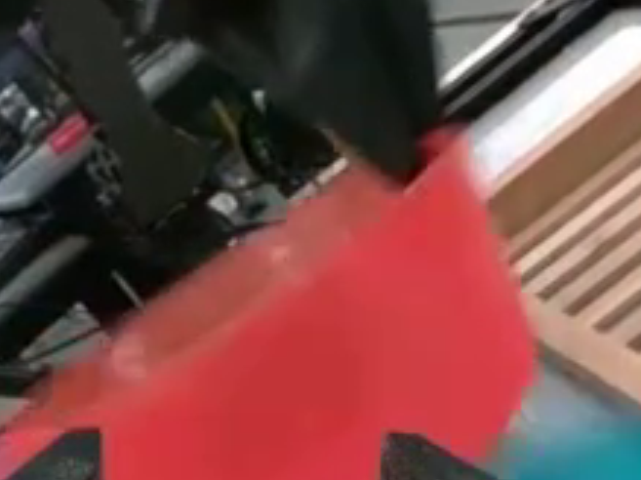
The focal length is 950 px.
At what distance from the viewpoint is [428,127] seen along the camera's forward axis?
0.736ft

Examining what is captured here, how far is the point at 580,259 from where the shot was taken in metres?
0.48

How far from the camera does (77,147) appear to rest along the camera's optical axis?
1.18 metres

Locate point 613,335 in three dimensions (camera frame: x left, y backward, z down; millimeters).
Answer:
(-116, -407, 40)

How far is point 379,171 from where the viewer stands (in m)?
0.23

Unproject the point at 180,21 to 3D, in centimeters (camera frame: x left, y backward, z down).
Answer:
(3.6, -24.4, -5.6)

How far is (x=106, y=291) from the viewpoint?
1145 millimetres

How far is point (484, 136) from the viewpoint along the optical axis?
2.341 ft

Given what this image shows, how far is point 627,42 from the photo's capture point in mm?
689

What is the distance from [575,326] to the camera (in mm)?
406

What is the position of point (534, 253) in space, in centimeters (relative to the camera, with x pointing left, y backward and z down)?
(-10.6, -50.7, 0.8)

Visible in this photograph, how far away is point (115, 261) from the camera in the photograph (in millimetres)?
1139
